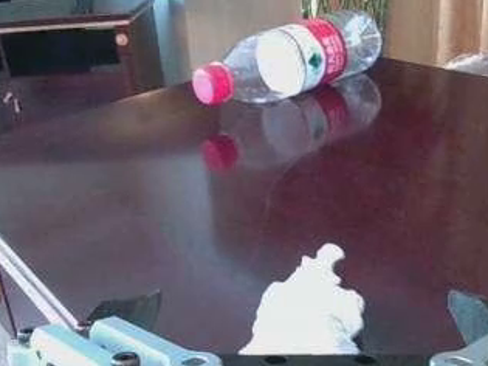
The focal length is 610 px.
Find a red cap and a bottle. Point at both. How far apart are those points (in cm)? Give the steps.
Red cap: at (213, 79), depth ~ 49.2 cm
Bottle: at (278, 64), depth ~ 53.7 cm
Gap in the image plane ~ 5.6 cm
Depth gap = 53.7 - 49.2 = 4.5 cm
Total distance = sqrt(gap in the image plane**2 + depth gap**2) = sqrt(5.6**2 + 4.5**2) = 7.2 cm
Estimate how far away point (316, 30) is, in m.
0.553
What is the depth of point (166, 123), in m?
0.535
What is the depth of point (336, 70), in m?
0.570
